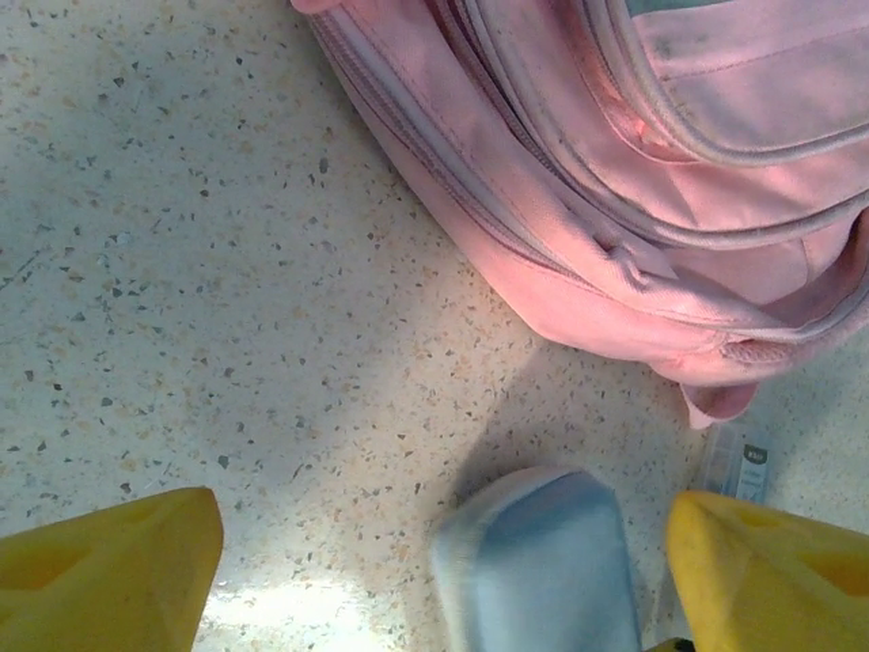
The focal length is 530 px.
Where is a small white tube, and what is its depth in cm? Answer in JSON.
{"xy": [740, 466], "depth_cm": 30.9}
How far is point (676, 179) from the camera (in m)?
0.175
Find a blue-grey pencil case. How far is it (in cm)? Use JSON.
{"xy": [537, 564], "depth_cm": 18.2}
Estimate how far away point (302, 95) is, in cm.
18.1
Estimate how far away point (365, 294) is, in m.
0.193
